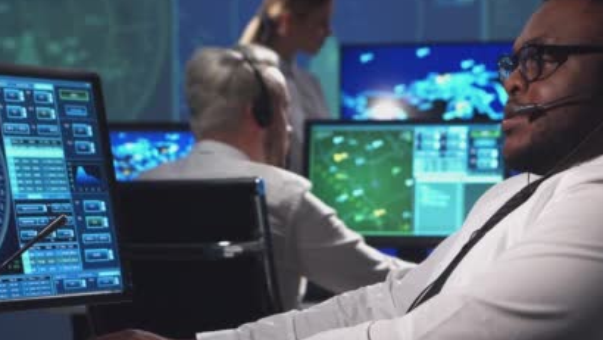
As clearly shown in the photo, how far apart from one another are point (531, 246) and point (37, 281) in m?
0.73

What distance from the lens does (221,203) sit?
212cm

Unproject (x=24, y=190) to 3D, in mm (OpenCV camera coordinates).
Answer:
(-379, 28, 1602)

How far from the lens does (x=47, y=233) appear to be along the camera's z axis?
153cm

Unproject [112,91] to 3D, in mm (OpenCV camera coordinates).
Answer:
(-928, -383, 5751)

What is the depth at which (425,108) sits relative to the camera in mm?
3389

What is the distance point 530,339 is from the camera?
114 cm

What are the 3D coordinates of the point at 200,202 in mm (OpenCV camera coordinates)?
(-183, 59, 2122)

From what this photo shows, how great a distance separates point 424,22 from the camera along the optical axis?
5531 millimetres

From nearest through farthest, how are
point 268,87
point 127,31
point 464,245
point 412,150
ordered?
point 464,245 → point 268,87 → point 412,150 → point 127,31

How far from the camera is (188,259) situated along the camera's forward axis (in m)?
2.14

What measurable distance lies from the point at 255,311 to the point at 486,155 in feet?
3.69

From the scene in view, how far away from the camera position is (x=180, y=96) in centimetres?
568

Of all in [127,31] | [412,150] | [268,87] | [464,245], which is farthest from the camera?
[127,31]

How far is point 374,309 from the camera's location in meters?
1.69

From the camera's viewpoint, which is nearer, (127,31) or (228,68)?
(228,68)

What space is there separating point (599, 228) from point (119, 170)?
2.49 metres

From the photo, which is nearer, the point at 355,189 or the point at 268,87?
the point at 268,87

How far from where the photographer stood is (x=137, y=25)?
18.8 ft

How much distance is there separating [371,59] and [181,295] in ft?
4.93

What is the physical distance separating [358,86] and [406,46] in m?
0.19

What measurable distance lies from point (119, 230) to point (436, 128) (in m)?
1.53

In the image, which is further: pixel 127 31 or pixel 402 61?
pixel 127 31
